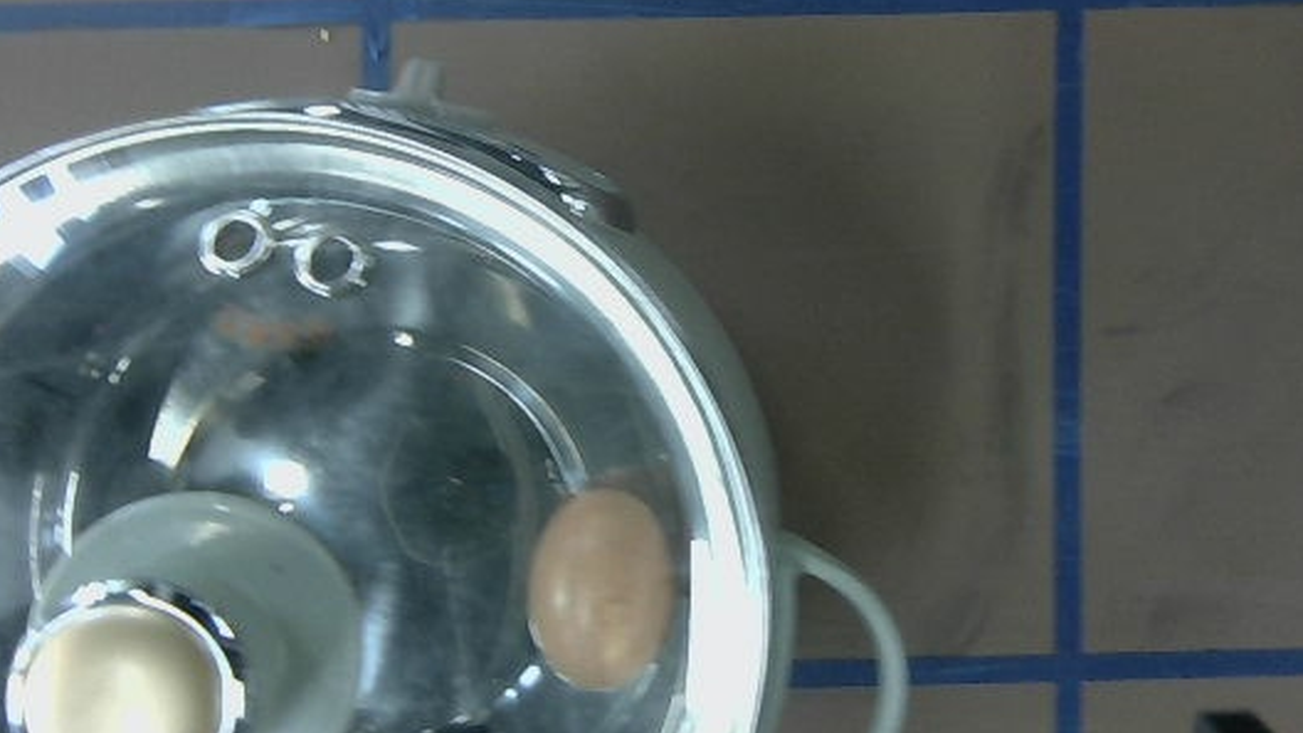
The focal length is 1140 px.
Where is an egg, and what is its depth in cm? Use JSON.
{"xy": [603, 583], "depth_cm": 28.7}
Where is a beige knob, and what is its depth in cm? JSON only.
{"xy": [119, 692], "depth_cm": 22.6}
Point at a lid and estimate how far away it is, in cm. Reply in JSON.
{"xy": [344, 457], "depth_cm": 32.2}
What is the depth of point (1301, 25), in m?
0.39
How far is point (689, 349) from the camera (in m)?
0.26
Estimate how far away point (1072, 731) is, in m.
0.39
